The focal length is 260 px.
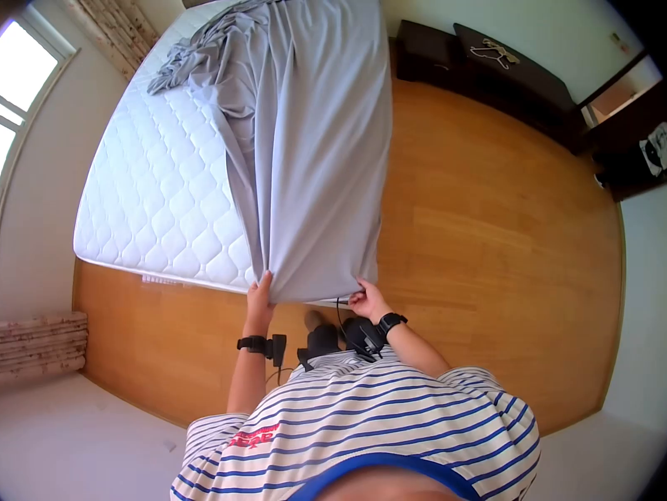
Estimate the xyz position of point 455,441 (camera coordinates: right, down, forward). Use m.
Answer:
(0.109, 0.161, 0.157)

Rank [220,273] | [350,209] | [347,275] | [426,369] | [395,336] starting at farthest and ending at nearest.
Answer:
[220,273]
[350,209]
[347,275]
[395,336]
[426,369]

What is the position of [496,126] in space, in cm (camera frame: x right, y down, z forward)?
(117.4, -90.2, 140.4)

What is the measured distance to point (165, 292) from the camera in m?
1.35

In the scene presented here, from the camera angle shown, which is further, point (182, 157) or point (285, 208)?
point (182, 157)

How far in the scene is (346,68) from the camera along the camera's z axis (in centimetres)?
90.1

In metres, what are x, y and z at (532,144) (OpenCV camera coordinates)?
(1.588, -0.868, 1.443)

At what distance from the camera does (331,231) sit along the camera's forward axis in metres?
0.68

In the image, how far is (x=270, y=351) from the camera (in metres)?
0.49

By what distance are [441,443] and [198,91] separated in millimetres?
1362

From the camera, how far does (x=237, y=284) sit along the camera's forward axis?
824mm

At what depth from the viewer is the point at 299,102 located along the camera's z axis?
0.83 m

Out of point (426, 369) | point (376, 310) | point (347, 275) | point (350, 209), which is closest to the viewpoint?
point (426, 369)

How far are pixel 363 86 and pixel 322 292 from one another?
843 mm

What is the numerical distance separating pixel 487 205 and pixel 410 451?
1.59 m

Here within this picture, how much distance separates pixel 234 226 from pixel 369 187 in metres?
0.47

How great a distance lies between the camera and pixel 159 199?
0.85 metres

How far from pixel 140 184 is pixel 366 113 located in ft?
3.20

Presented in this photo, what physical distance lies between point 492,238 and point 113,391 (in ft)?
11.17

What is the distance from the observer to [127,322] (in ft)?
4.43

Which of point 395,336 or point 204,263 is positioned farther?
point 204,263

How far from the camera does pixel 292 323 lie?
1244mm
